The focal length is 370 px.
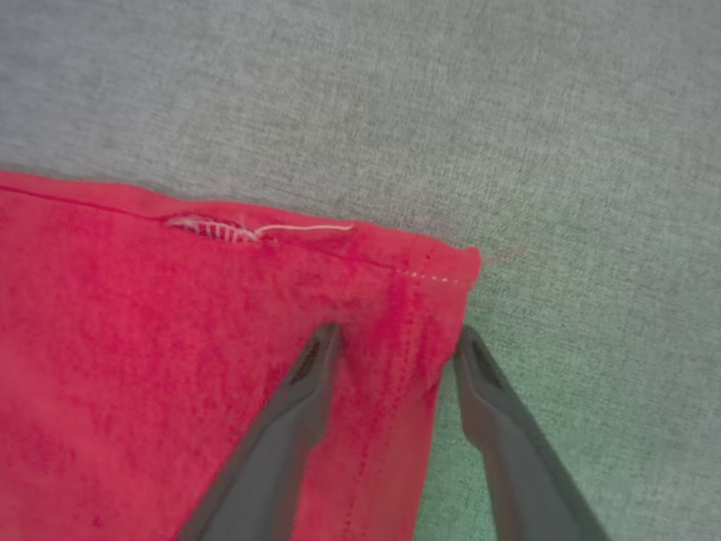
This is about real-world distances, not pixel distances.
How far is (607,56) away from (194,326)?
0.488ft

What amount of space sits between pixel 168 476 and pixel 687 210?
0.563 feet

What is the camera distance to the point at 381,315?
0.105 metres

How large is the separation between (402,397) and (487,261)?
4.6cm

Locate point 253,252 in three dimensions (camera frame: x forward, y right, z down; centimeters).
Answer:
(11.0, -3.0, -0.5)

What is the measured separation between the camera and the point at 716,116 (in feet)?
0.352

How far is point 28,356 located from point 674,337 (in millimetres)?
190

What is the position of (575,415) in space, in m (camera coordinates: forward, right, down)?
(0.099, 0.062, 0.042)

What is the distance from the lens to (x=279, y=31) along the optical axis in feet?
0.393

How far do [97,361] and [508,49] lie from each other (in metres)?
0.153

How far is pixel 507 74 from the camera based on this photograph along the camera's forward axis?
0.369 feet

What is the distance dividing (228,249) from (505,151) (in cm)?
8.5

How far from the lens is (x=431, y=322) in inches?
4.02

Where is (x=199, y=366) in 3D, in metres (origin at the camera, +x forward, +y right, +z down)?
(0.108, -0.046, 0.027)

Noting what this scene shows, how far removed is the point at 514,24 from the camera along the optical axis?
0.379 ft

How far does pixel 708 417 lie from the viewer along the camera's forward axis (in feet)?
0.317

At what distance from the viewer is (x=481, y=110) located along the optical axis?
111 millimetres

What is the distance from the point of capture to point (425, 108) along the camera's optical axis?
0.112 m
